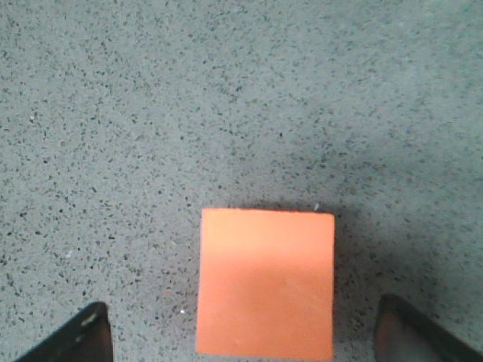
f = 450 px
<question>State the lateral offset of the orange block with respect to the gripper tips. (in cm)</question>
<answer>0.7 cm right</answer>
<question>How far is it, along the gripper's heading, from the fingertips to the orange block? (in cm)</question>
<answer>7.8 cm</answer>
